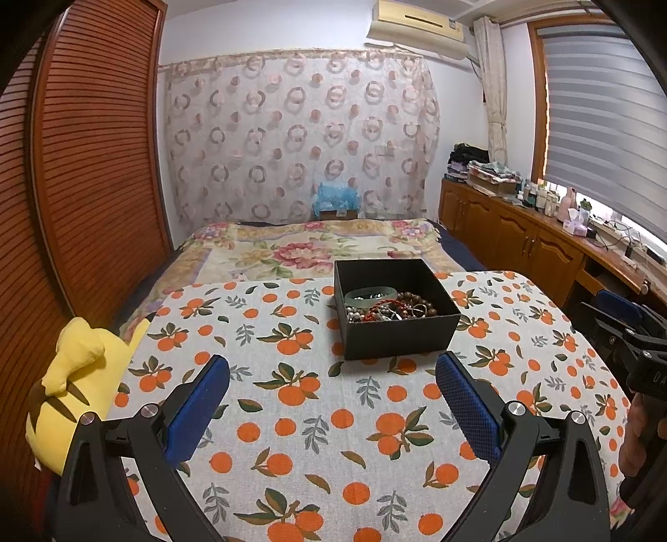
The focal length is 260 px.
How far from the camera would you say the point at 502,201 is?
4.555 feet

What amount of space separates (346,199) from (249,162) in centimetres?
85.7

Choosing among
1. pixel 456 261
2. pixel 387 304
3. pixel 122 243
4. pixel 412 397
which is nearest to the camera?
pixel 412 397

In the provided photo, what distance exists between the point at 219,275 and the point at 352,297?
746mm

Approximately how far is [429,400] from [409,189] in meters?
2.136

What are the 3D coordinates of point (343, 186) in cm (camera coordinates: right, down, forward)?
(8.6, -81.4, 204.8)

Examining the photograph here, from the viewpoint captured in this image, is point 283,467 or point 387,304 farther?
point 387,304

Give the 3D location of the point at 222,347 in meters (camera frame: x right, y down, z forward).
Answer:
(-0.133, 0.077, 0.281)

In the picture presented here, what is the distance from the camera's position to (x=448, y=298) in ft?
0.914

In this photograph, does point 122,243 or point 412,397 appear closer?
point 412,397

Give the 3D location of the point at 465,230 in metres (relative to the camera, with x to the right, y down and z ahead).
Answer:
(1.078, -0.433, 1.862)

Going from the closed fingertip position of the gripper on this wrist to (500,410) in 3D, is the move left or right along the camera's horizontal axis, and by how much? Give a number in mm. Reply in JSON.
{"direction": "right", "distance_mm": 54}

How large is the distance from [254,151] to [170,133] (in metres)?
0.794

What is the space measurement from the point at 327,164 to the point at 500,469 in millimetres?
2166

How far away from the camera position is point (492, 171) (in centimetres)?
141.6

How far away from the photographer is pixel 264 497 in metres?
0.145

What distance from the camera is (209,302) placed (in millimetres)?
352

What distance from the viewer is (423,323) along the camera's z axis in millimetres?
252

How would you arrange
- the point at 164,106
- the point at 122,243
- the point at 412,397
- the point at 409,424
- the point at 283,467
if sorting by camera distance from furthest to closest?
the point at 164,106 > the point at 122,243 > the point at 412,397 > the point at 409,424 > the point at 283,467

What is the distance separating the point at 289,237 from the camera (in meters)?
1.326

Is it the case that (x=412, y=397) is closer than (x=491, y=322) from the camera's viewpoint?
Yes

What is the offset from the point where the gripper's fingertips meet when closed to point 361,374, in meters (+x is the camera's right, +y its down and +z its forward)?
(0.030, 0.061, 0.127)

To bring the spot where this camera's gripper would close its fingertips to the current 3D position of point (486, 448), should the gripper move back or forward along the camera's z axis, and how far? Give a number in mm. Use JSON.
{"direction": "back", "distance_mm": 74}

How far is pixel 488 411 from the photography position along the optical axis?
64 mm

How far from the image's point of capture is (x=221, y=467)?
16.2cm

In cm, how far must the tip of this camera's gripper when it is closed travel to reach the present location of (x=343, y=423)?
12.2

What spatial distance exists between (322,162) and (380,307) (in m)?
1.926
